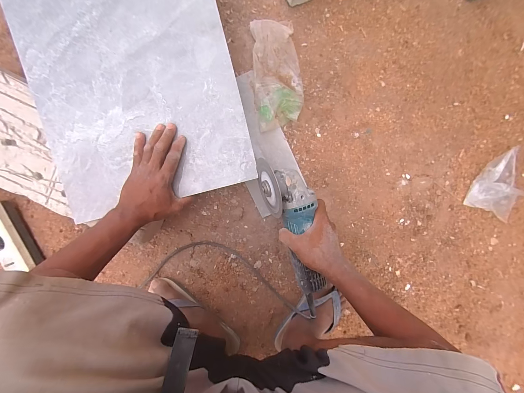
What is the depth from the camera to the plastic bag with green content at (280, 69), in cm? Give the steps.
Edges: (273, 20), (280, 126)
Actual span parallel to the image plane ~ 22.7 cm
Span in the image = sqrt((280 - 273)**2 + (126 - 20)**2) = 106 px
Focal length ~ 240 px
Distance from the camera = focal length * actual span / span in the image = 240 * 22.7 / 106 = 51.4 cm
